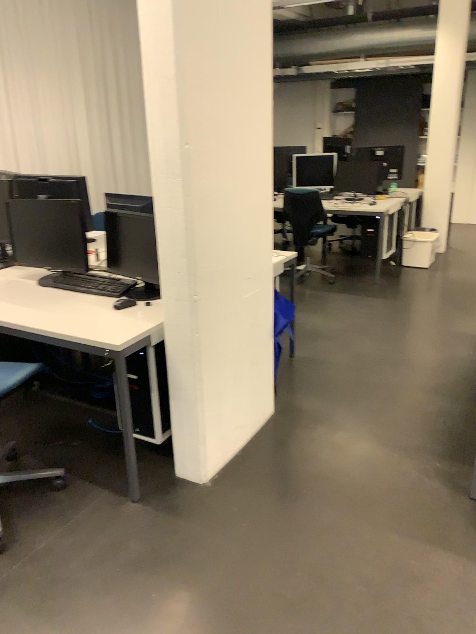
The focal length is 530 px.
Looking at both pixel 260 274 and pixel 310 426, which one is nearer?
pixel 260 274

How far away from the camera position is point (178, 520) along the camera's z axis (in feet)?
6.95

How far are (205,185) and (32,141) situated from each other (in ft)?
11.2

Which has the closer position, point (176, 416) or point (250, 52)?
point (250, 52)

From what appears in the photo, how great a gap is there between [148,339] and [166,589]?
3.02 ft

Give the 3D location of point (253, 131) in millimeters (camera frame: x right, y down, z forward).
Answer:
(68, -761, 2236)

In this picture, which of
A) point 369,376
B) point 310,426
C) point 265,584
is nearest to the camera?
point 265,584

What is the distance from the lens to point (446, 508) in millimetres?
2146

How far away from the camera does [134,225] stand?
255 cm

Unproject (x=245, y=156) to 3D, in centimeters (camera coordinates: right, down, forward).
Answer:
(4, -65, 223)

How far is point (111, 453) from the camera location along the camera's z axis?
258cm

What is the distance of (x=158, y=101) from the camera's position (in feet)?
6.04

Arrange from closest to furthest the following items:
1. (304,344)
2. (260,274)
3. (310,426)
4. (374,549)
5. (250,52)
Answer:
(374,549) → (250,52) → (260,274) → (310,426) → (304,344)

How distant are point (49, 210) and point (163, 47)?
1257mm

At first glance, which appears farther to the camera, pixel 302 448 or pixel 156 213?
pixel 302 448

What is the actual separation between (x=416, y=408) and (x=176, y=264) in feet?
5.44

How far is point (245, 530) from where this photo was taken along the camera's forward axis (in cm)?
206

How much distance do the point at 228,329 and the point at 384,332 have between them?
202cm

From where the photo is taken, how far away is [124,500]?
7.33ft

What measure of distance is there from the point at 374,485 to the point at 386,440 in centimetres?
37

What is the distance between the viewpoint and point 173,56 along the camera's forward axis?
1.80m

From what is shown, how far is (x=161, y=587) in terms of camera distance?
70.9 inches

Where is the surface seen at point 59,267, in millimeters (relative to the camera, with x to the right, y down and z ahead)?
(-966, -232, 2863)
